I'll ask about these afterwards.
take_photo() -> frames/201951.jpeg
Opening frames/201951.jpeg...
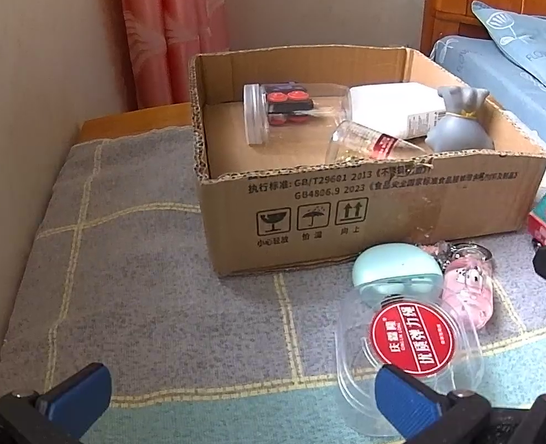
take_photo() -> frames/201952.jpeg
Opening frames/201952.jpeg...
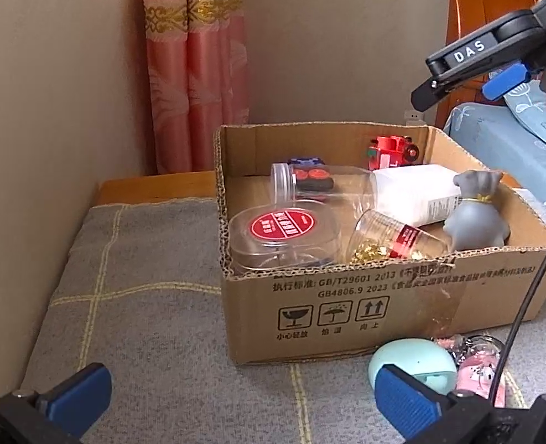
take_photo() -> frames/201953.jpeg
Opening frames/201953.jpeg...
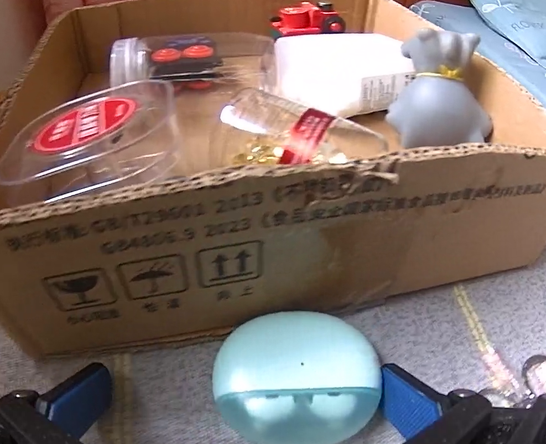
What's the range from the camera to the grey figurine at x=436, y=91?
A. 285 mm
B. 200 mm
B. 200 mm
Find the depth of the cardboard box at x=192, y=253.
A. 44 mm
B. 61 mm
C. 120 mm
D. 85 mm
C. 120 mm
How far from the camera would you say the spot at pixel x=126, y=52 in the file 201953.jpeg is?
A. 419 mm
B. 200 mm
B. 200 mm
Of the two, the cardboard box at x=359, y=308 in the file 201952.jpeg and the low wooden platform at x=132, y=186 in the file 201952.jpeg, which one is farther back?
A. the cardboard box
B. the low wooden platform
B. the low wooden platform
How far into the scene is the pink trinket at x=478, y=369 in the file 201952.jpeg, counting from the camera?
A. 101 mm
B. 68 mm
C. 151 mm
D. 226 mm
D. 226 mm
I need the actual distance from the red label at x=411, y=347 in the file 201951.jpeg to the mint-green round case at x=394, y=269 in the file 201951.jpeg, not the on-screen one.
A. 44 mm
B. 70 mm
B. 70 mm
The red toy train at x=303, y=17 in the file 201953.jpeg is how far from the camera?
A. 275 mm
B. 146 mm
A. 275 mm
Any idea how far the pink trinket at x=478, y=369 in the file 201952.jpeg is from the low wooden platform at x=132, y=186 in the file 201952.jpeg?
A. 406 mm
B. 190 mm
A. 406 mm
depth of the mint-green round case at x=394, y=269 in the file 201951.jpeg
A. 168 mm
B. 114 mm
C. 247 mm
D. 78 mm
C. 247 mm
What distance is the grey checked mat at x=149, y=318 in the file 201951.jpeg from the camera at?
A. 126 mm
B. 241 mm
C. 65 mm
B. 241 mm
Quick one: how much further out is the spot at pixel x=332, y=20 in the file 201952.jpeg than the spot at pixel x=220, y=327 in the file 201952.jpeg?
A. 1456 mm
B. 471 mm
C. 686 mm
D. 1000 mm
D. 1000 mm
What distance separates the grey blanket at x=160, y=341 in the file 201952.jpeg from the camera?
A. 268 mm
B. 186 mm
A. 268 mm
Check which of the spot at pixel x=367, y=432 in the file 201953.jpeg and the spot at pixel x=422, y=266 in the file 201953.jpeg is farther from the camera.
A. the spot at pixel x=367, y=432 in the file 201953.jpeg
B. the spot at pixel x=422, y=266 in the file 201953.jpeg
B. the spot at pixel x=422, y=266 in the file 201953.jpeg
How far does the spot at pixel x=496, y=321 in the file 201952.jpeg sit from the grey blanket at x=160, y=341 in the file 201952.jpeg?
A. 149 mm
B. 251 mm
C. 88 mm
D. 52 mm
B. 251 mm
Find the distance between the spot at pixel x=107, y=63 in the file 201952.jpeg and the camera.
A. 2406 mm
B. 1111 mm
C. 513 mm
C. 513 mm
